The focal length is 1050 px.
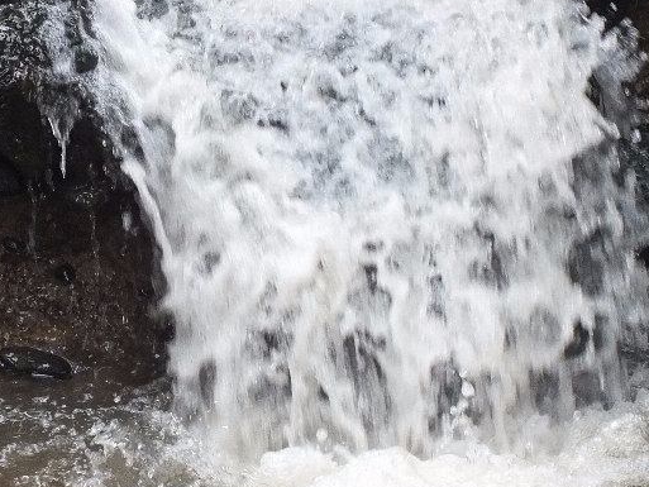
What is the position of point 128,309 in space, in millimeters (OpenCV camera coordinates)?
(-691, 233, 3673)

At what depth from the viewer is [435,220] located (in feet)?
11.6

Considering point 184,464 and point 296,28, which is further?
point 296,28

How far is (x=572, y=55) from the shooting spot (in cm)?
396

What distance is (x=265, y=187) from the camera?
3468 mm

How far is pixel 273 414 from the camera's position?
3.32 meters

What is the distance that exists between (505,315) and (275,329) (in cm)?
76

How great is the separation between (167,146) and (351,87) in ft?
2.24

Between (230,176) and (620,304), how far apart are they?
56.8 inches

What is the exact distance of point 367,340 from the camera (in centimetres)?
338

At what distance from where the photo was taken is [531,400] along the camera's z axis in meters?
3.49

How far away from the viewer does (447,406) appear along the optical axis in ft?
11.1

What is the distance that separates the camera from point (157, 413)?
3297 mm

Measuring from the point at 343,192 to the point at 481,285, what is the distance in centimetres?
54

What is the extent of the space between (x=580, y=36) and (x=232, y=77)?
1.35 metres

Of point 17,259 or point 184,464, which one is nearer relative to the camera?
point 184,464

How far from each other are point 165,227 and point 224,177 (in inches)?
10.3

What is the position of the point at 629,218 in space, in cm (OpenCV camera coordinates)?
(108, -9, 388)

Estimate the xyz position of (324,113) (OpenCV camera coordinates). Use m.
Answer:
(0.00, -0.45, 3.62)

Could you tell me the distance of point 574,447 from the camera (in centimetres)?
322

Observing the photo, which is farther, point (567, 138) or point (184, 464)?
point (567, 138)
